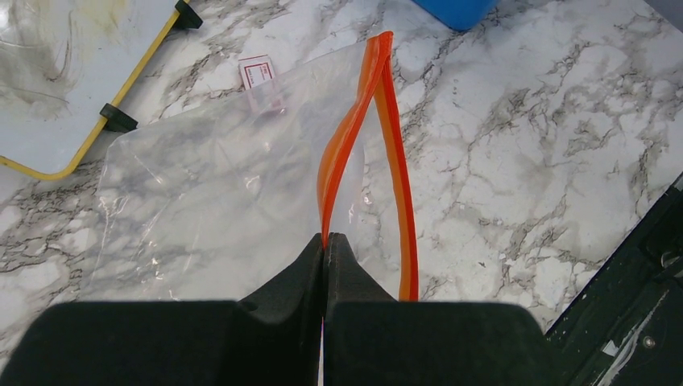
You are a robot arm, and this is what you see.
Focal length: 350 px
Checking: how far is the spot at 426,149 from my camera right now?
402 millimeters

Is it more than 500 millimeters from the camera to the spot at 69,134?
no

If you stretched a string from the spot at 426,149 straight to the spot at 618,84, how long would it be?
308 millimeters

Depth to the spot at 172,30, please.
407 millimeters

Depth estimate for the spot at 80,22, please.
320 millimeters

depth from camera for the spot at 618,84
475 millimeters

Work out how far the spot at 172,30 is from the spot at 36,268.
289 millimeters

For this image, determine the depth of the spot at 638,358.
354 millimeters

